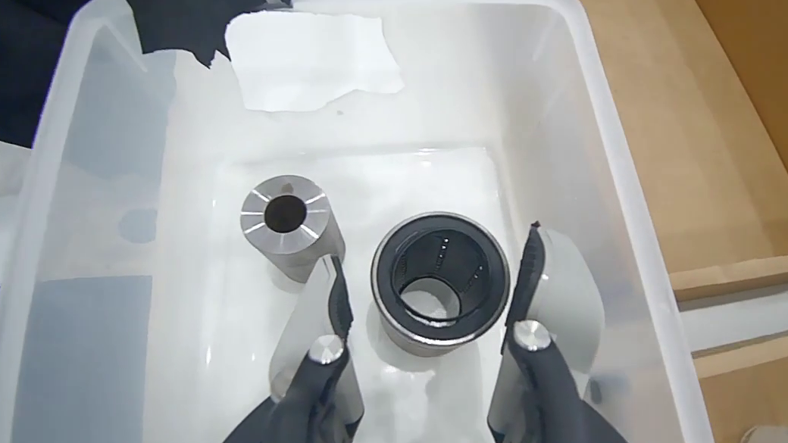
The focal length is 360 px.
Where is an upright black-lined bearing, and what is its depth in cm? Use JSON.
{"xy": [441, 286], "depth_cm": 18.9}
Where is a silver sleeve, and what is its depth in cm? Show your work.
Pixel: (287, 235)
Edges: (256, 248), (330, 203)
Apparent span = sqrt((330 - 256)^2 + (248 - 203)^2) = 87 px
Physical span: about 3.6 cm
Distance from the camera = focal length * physical span / apparent span = 360 * 3.6 / 87 = 14.9 cm
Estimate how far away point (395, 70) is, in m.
0.173
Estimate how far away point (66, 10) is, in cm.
38.8
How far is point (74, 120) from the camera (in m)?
0.115
